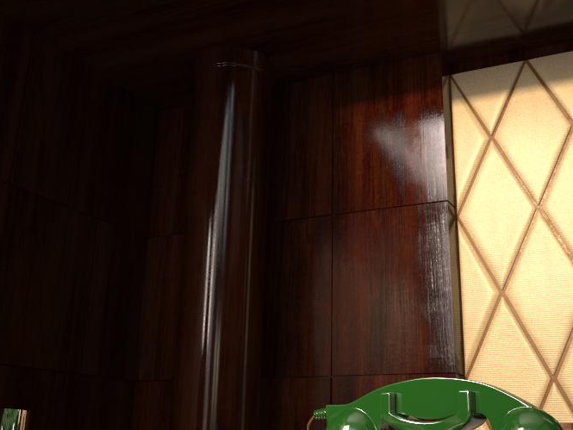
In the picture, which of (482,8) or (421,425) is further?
(482,8)

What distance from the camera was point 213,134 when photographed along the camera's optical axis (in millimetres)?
2862

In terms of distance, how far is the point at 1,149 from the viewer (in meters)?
2.70

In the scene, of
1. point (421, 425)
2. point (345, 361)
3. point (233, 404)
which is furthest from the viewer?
point (345, 361)

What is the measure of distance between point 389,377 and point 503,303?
1.55 feet

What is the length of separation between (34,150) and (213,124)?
661 mm

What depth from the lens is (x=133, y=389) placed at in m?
3.18

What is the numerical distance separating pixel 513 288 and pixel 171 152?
5.29 ft

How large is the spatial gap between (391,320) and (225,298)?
0.60m

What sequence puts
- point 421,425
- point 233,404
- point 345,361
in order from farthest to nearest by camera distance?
1. point 345,361
2. point 233,404
3. point 421,425

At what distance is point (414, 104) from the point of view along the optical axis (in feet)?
9.59

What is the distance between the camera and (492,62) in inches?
116

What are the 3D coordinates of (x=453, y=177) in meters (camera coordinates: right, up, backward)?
(0.63, 0.14, -2.87)

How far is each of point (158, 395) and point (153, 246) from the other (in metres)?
0.63

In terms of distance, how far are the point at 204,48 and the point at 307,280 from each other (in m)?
0.99

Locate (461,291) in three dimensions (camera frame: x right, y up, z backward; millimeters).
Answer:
(627, -274, -2740)

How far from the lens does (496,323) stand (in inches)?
104

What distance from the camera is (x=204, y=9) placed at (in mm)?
2700

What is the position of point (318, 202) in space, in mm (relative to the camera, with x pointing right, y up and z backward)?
(126, 48, -3007)

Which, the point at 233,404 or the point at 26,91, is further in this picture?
the point at 26,91

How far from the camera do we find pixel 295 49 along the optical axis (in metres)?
2.96

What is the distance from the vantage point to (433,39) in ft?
9.34

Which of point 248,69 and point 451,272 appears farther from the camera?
point 248,69
